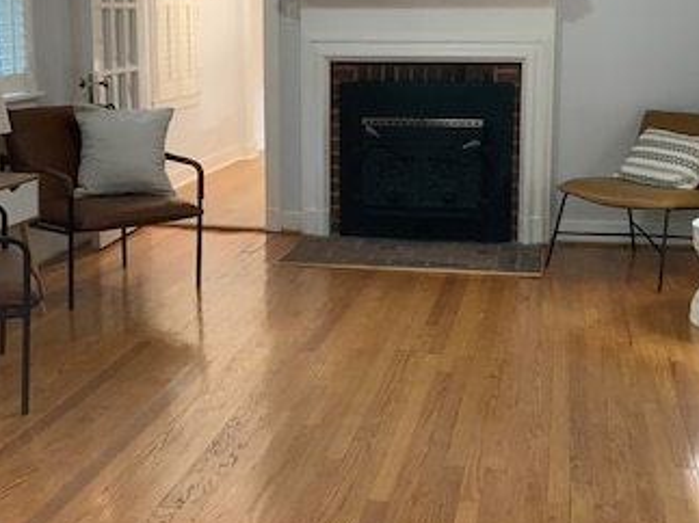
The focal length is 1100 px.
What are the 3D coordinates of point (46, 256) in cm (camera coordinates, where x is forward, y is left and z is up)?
(545, 150, 3)

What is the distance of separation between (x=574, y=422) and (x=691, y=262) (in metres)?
2.41

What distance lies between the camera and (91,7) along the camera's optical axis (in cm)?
535

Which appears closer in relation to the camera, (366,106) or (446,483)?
(446,483)

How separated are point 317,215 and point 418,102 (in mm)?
843

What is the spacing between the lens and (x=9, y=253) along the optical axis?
3.92 metres

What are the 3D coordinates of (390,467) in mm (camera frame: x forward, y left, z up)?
(3077, -113, -568)

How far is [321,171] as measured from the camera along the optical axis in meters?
6.04

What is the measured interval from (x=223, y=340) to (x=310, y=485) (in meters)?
1.34

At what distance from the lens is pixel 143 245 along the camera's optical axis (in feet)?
19.2

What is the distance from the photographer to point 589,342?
4222mm

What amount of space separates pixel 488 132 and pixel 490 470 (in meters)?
3.00

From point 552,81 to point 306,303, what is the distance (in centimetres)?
196

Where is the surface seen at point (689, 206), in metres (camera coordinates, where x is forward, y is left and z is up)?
(5.01, -1.54, 0.25)

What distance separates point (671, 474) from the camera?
305 cm

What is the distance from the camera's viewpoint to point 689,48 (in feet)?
18.6

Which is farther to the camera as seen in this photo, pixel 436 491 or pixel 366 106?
pixel 366 106

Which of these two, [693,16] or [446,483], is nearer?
[446,483]

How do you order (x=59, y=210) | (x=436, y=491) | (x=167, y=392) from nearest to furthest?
(x=436, y=491) < (x=167, y=392) < (x=59, y=210)

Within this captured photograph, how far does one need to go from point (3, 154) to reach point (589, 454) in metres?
2.80

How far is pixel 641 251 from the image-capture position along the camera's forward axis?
5.77m

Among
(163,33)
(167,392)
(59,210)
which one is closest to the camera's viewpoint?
(167,392)

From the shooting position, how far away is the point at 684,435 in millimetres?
3324
